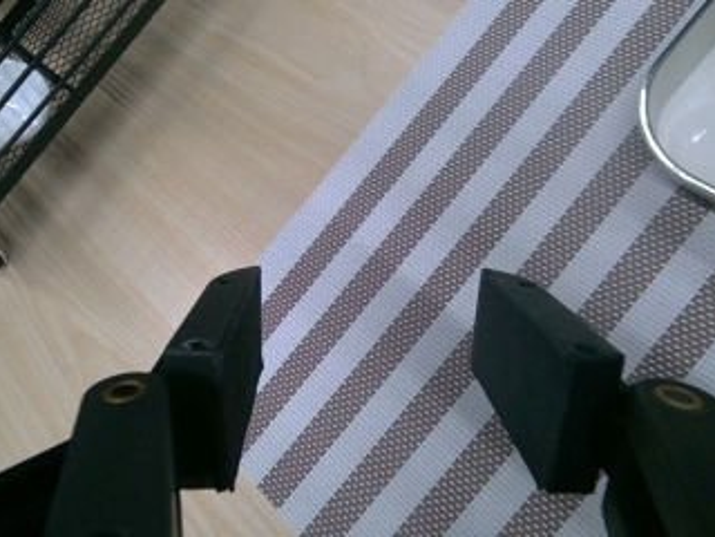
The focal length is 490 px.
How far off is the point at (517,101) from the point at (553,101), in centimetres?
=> 1.2
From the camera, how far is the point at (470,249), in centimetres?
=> 17.7
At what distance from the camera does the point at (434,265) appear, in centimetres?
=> 17.9
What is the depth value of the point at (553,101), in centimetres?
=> 18.4
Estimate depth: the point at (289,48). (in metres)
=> 0.222
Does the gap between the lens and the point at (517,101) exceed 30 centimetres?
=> No
